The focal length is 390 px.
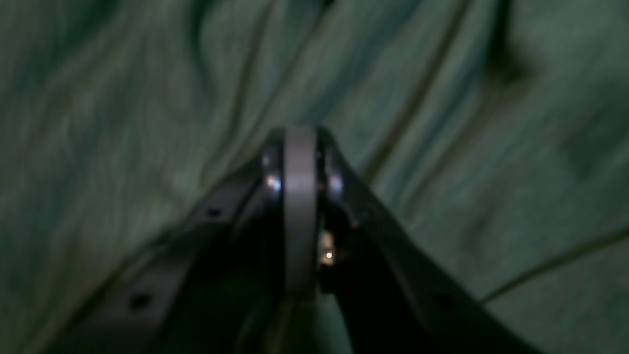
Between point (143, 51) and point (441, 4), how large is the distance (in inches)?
4.23

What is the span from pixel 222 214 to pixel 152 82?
76mm

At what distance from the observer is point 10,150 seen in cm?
13.5

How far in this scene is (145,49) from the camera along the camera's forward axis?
0.134 metres

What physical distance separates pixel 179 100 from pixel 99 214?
50 mm

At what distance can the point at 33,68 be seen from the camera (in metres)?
0.134

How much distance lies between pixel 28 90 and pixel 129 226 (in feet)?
0.204

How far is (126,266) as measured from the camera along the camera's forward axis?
0.436 ft

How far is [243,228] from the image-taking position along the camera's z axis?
8.6 centimetres

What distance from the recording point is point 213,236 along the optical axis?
0.252ft

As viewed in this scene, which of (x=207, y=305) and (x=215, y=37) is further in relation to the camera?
(x=215, y=37)

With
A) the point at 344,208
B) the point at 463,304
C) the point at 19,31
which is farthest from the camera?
the point at 19,31

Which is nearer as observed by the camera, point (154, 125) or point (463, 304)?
point (463, 304)

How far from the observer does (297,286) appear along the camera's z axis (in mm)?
102

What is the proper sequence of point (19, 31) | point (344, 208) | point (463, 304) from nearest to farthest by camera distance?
1. point (463, 304)
2. point (344, 208)
3. point (19, 31)

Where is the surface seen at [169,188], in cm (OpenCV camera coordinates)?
(-5.1, 0.4, 13.5)

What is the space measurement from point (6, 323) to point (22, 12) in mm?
112

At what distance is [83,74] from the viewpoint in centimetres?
13.4

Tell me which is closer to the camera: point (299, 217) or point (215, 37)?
point (299, 217)

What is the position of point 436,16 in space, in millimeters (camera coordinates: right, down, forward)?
(43, -57, 139)

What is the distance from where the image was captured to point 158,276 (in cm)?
6.6

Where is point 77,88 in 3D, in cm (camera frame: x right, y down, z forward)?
(-8.5, -3.2, 13.4)

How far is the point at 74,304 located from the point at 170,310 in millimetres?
100
